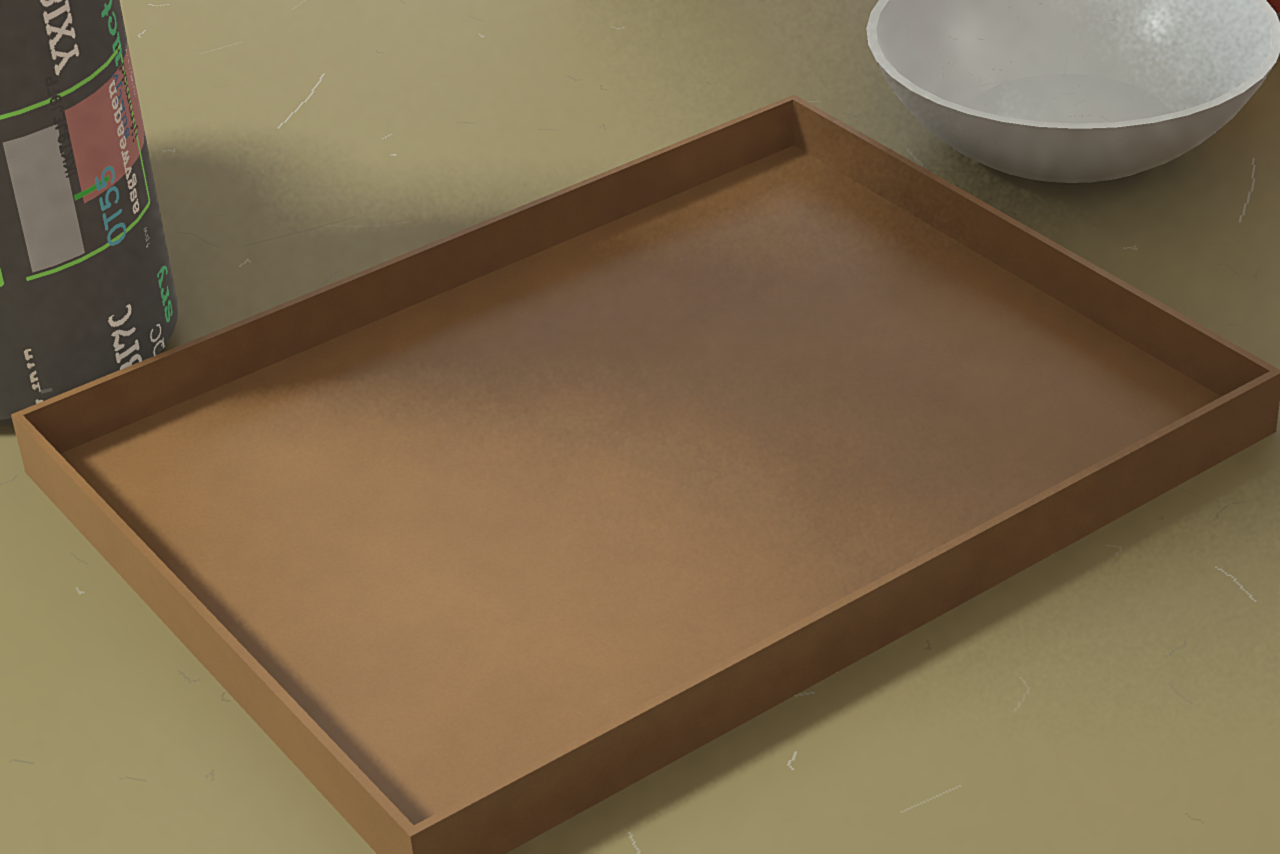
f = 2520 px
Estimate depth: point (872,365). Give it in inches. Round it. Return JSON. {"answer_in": 27}
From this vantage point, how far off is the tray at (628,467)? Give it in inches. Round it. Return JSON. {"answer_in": 26}
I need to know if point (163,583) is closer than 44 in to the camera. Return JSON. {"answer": true}
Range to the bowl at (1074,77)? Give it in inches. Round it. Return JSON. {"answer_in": 32}
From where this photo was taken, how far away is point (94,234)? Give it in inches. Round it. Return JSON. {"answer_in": 26}
